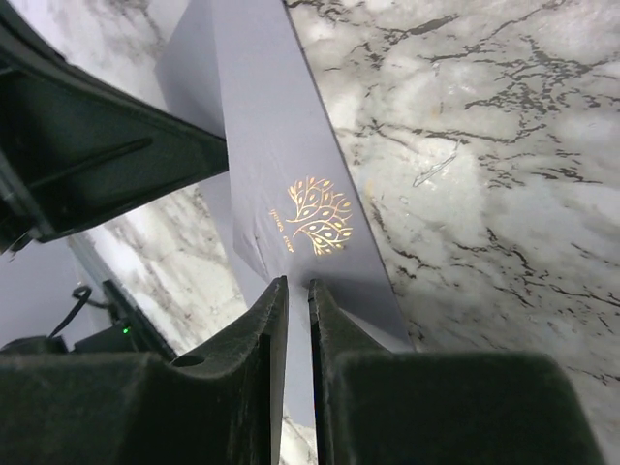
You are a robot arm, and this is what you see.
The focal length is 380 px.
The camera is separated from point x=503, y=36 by 87 mm.
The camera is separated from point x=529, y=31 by 83 mm.
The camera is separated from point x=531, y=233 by 96 mm.
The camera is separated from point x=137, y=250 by 359 mm.
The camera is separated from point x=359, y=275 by 144 mm.
